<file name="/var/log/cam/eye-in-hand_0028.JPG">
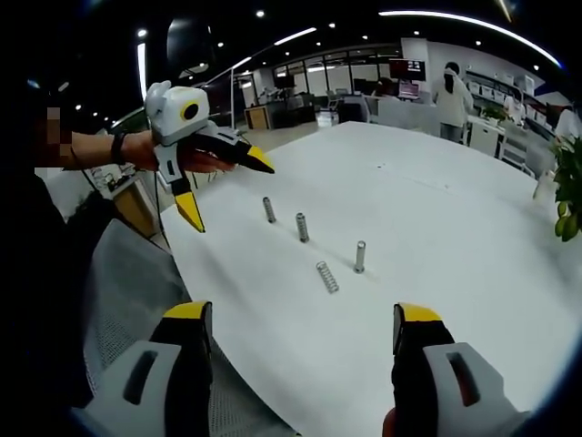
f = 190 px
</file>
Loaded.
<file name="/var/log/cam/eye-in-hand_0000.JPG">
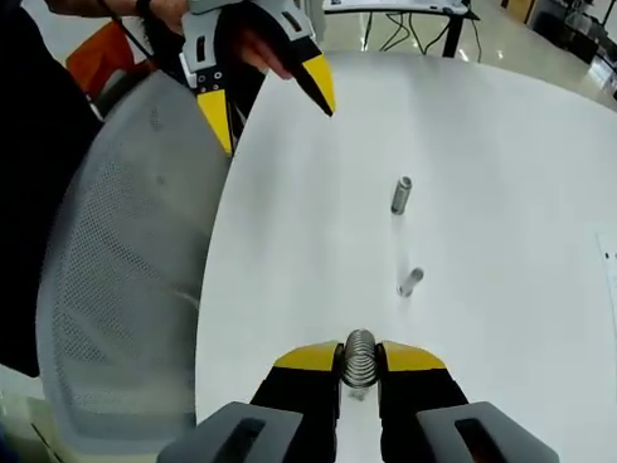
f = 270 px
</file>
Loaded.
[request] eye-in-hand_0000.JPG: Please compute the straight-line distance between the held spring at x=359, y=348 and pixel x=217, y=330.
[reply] From the held spring at x=359, y=348 to pixel x=217, y=330 it is 0.21 meters.
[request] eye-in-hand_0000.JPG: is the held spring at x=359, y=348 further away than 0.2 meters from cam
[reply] No.
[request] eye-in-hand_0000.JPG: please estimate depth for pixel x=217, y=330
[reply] The estimated depth of pixel x=217, y=330 from the camera is 0.27 meters.
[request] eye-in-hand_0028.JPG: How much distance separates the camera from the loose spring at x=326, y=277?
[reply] Relative to the camera, the loose spring at x=326, y=277 sits at a depth of 0.28 meters.
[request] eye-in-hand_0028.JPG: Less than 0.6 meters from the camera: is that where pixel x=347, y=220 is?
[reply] Yes.
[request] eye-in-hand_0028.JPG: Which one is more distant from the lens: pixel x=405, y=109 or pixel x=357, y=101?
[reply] Of the pair pixel x=405, y=109 and pixel x=357, y=101, the one farther out is pixel x=357, y=101.
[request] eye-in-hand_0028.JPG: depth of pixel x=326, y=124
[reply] Measured from the camera, pixel x=326, y=124 is 4.41 meters away.
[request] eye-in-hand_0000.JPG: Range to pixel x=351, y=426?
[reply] Pixel x=351, y=426 appears at a camera distance of 0.21 meters.
